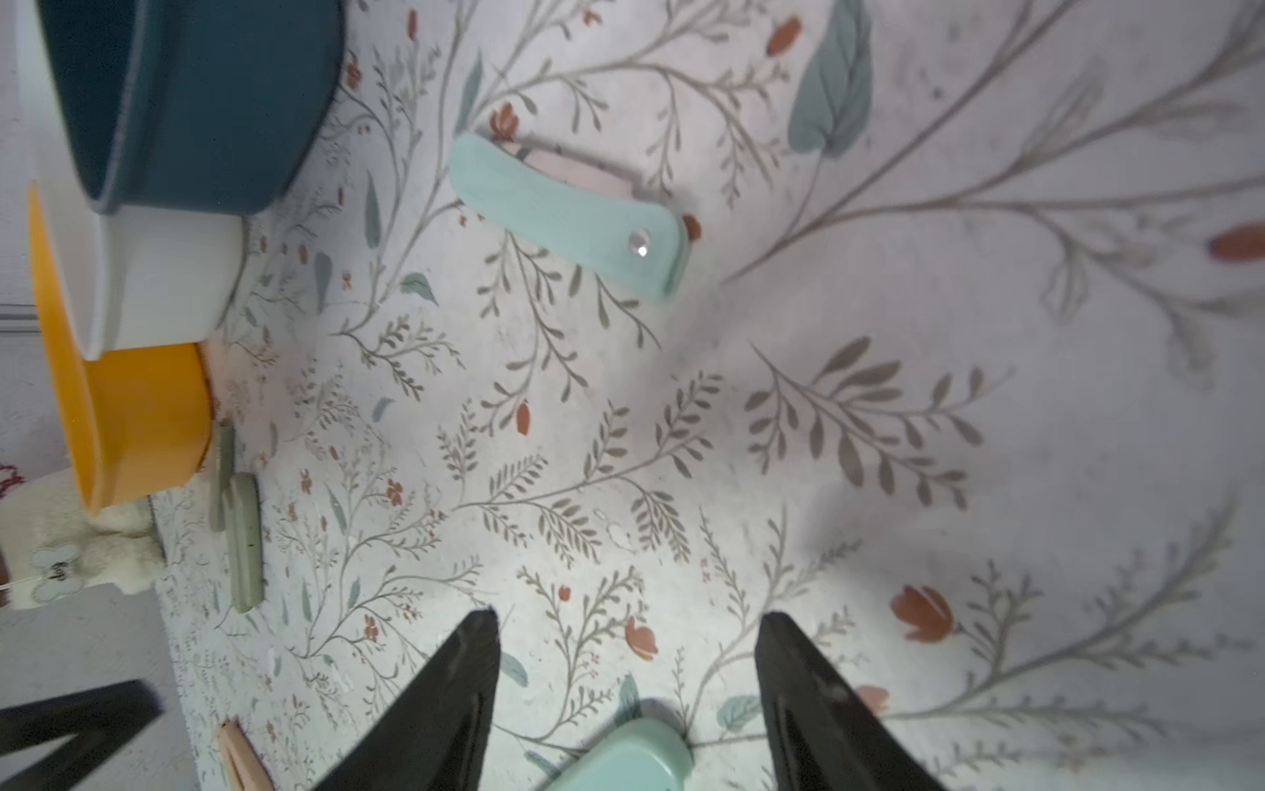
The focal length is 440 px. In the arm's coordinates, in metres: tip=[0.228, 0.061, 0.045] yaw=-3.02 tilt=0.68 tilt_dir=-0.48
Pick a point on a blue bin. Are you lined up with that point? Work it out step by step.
Blue bin: pixel (192, 116)
Going straight down, the gripper lands at: (707, 562)
Error right in the image ≈ -0.204 m
Error up in the image ≈ 0.144 m
Image right, in the arm's axes = (cos(yaw), sin(yaw)) = (cos(-3.02), sin(-3.02)) = (-0.993, -0.121)
Image up, in the arm's axes = (-sin(yaw), cos(yaw)) = (0.121, -0.993)
Move = error right · image right + error up · image up = -0.204 · (-0.993, -0.121) + 0.144 · (0.121, -0.993) = (0.220, -0.118) m
New position = tip + move = (0.228, 0.061) + (0.220, -0.118) = (0.448, -0.057) m
Distance to move = √(0.220² + (-0.118)²) = 0.250 m
Lined up (within 0.02 m)? 0.250 ≥ 0.02, so no
